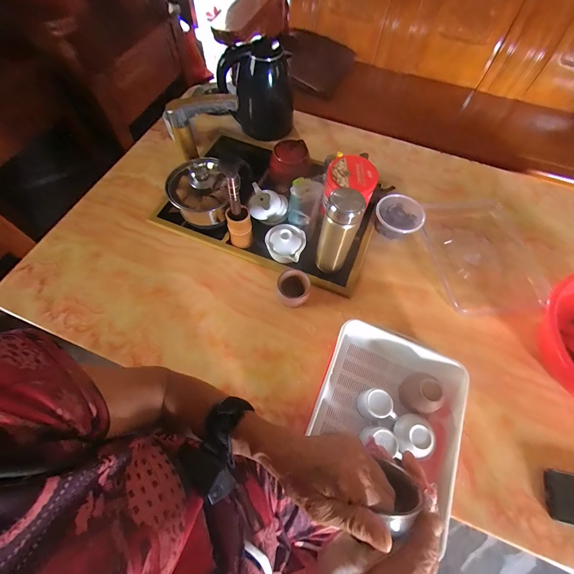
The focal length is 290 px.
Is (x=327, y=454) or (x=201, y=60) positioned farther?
(x=201, y=60)

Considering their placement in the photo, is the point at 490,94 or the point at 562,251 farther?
the point at 490,94

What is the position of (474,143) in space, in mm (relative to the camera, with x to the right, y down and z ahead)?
(972, -742, 1485)

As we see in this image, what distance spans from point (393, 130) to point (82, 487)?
1.692m

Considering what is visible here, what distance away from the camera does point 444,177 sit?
0.802 meters

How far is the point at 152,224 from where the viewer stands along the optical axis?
2.139 feet

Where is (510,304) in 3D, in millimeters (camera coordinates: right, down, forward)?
(484, 38, 620)

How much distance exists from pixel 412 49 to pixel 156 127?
3.947 ft

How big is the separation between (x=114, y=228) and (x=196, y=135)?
32.5 centimetres

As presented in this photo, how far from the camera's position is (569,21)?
3.583 ft

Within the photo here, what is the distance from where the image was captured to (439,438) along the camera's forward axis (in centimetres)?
49.3

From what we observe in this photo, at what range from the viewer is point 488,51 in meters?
1.234

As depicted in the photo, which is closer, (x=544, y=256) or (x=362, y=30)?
(x=544, y=256)

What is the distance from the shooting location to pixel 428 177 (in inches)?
32.08

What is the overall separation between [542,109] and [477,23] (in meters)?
0.482

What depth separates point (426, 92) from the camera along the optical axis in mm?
1313

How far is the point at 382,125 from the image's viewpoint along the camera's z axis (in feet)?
4.616

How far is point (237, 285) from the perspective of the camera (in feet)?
2.041

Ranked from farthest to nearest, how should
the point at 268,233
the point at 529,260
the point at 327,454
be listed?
the point at 529,260, the point at 268,233, the point at 327,454

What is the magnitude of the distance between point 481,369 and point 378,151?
61.6 cm

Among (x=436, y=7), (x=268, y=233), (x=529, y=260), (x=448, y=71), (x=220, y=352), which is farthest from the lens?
(x=448, y=71)

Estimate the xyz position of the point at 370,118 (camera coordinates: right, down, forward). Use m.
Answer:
(0.395, -0.798, 1.357)
